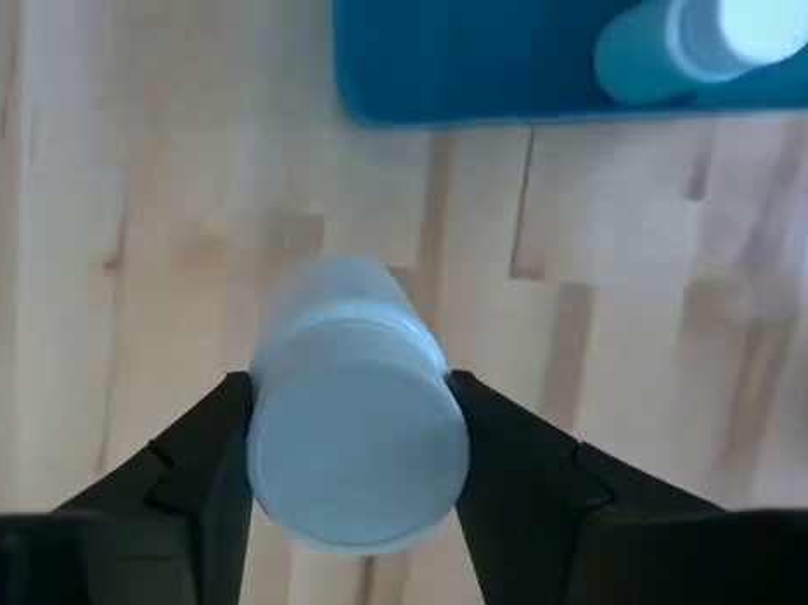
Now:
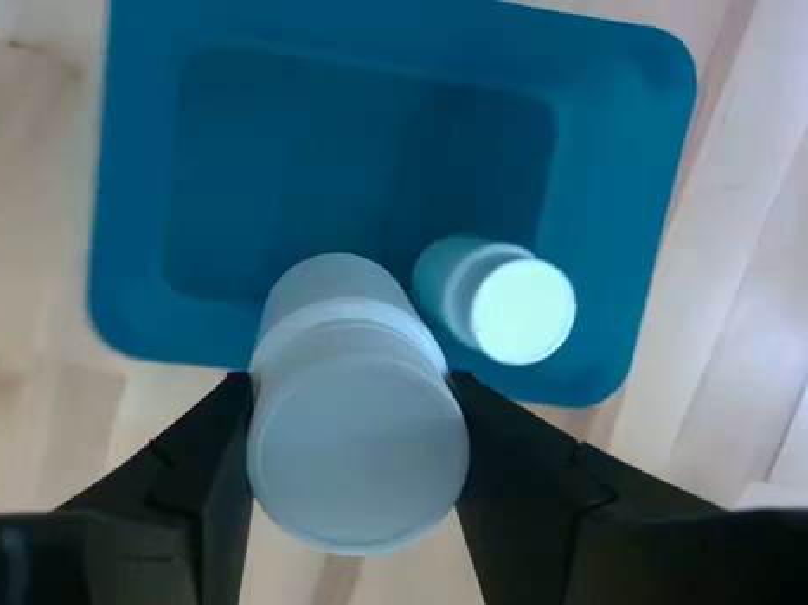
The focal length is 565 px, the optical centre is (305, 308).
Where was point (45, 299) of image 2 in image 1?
[238, 153]
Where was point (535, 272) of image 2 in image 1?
out of view
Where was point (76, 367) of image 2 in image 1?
[276, 217]
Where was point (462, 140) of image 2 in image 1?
out of view
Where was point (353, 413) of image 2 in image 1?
moved
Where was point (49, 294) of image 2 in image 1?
[241, 147]
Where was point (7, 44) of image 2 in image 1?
out of view
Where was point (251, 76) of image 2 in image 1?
out of view
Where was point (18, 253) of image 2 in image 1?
[206, 110]
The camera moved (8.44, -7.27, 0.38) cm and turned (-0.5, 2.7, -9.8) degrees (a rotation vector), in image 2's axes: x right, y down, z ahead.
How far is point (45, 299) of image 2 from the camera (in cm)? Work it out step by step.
Same point in image 1: (238, 153)
Lens distortion: small
Corrected for the turn = (238, 153) rotated by (0.5, -2.7, 9.8) degrees = (239, 135)
Parallax in x = 239 - 45 = 194 px
Pixels from centre = 239 - 305 = -66 px
Depth = (focal length · move right - pixels from centre · move ahead) / parallax = (565 · 8.44 - (-66) · 0.38) / 194 = (4768.6 - (-25.08)) / 194 = 4793.68 / 194 = 24.7 cm
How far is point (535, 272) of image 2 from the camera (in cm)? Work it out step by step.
Same point in image 1: out of view, so can't triangulate
Depth ≈ 18.3 cm
